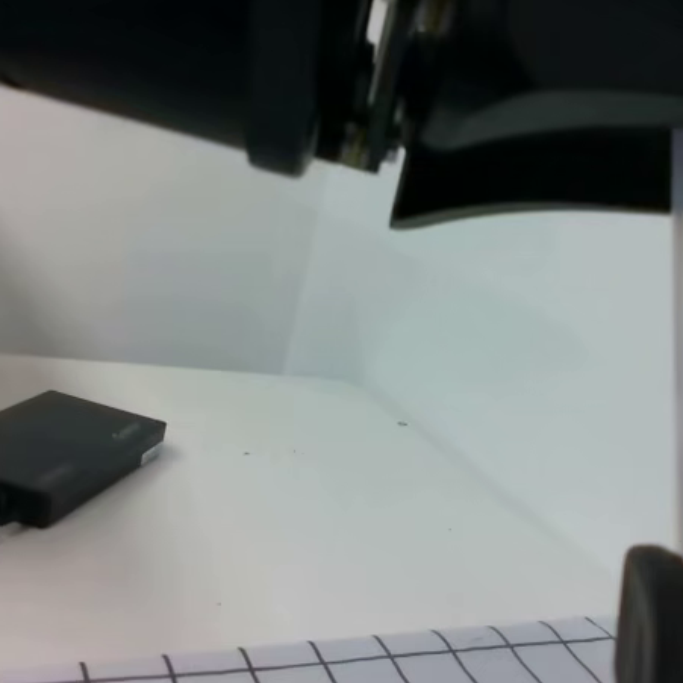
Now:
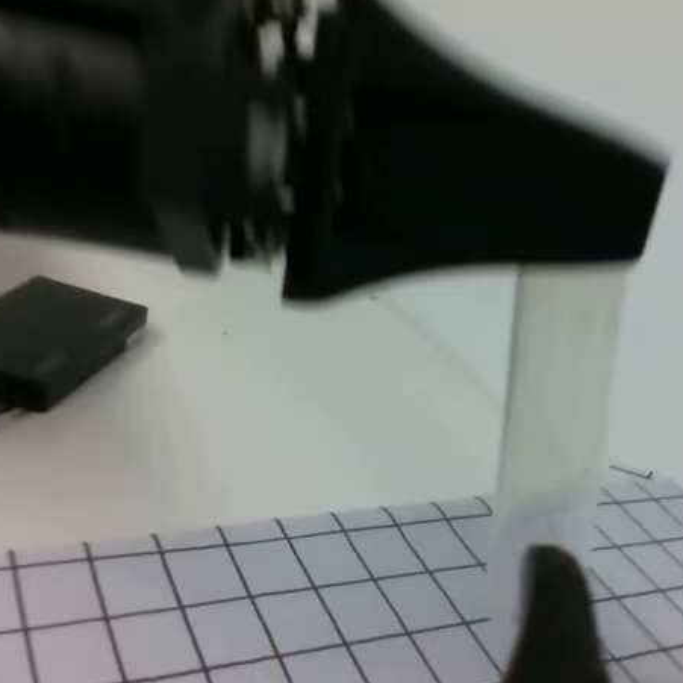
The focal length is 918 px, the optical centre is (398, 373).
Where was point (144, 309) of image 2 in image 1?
[163, 425]
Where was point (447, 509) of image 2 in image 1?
[509, 635]
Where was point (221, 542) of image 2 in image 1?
[245, 667]
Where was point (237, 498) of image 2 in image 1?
[260, 625]
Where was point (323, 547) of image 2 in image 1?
[366, 675]
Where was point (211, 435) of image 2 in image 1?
[231, 555]
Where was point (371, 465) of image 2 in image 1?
[412, 592]
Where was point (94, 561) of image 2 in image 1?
out of view
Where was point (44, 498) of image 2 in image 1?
[37, 620]
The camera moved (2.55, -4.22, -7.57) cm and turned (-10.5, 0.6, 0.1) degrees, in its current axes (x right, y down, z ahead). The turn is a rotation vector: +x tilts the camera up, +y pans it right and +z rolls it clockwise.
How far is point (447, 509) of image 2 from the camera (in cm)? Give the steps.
Same point in image 1: (509, 635)
Lens distortion: small
Without the rotation = (509, 635) rotated by (10.5, -0.6, -0.1) degrees = (496, 460)
Disparity in x = 496 - 447 = 49 px
Pixels from centre = 496 - 398 = 98 px
Depth = (focal length * move right - pixels from centre * move ahead) / disparity = (918 * 2.55 - 98 * (-7.57)) / 49 = (2340.9 - (-741.86)) / 49 = 3082.76 / 49 = 62.9 cm
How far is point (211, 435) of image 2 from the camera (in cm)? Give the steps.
Same point in image 1: (231, 555)
Lens distortion: small
Without the rotation = (231, 555) rotated by (10.5, -0.6, -0.1) degrees = (224, 385)
Disparity in y = 385 - 435 = -50 px
Pixels from centre = 385 - 373 = 12 px
Depth = (focal length * move down - pixels from centre * move ahead) / disparity = (918 * (-4.22) - 12 * (-7.57)) / (-50) = (-3873.96 - (-90.84)) / (-50) = -3783.12 / (-50) = 75.7 cm
